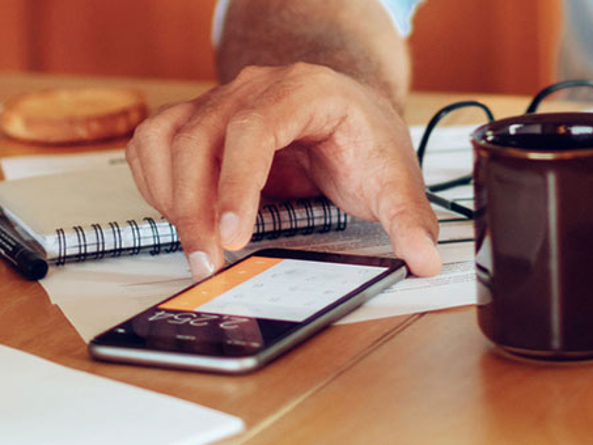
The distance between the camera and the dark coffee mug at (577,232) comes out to 28.5in.
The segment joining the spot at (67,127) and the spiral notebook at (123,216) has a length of 11.2in.
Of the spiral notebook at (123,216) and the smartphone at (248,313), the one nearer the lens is the smartphone.
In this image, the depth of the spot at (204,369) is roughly 30.0in.
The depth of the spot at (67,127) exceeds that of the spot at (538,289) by 19.7in.
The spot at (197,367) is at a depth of 30.0in.
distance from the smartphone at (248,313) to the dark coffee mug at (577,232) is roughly 6.0in
